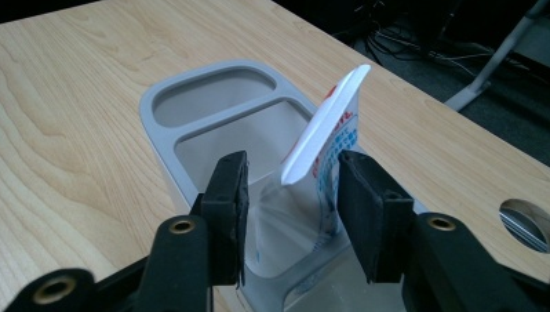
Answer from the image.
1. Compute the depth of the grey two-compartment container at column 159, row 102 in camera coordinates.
Somewhere near 146 millimeters.
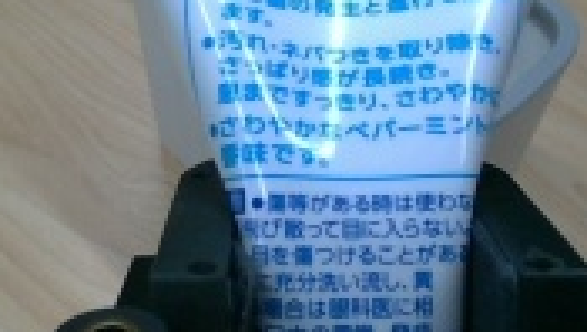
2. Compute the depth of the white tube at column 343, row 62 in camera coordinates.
Somewhere near 83 millimeters.
